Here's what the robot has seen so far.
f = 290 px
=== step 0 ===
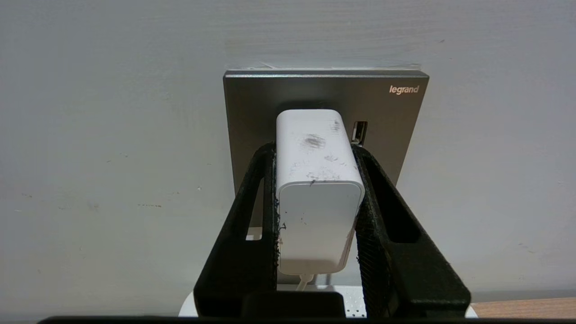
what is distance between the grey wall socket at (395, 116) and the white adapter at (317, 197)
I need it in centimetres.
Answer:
Roughly 5.8 cm
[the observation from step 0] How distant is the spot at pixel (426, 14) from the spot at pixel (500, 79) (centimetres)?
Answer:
Roughly 4.8 cm
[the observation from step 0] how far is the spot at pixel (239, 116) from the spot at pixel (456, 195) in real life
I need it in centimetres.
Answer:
Roughly 12.8 cm
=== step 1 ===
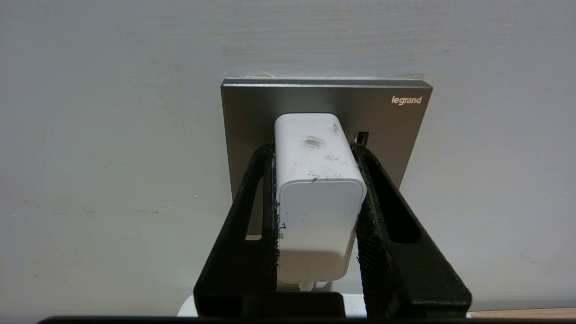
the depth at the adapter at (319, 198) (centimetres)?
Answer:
Roughly 9.7 cm
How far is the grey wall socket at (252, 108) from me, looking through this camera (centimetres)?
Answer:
Roughly 11.8 cm
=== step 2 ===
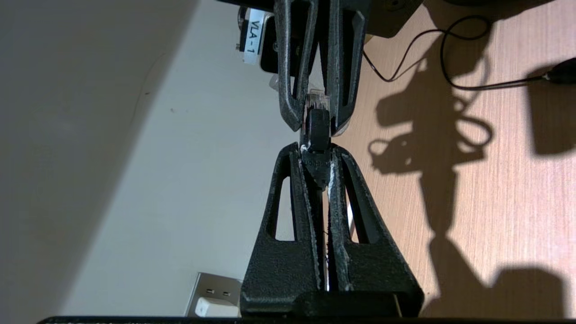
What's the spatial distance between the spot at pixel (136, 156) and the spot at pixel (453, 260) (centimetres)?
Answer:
Roughly 51.3 cm
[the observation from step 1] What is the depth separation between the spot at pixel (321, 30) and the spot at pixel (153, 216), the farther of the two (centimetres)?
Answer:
Roughly 5.0 cm
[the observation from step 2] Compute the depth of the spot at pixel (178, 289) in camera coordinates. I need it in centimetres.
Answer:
Roughly 51.6 cm
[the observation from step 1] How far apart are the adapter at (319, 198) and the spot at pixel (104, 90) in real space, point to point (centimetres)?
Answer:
Roughly 9.8 cm
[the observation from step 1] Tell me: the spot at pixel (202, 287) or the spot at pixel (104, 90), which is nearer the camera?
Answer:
The spot at pixel (202, 287)
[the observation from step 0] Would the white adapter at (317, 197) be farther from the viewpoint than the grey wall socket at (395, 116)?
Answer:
No
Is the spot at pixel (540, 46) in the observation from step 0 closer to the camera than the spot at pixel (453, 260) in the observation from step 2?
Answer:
Yes
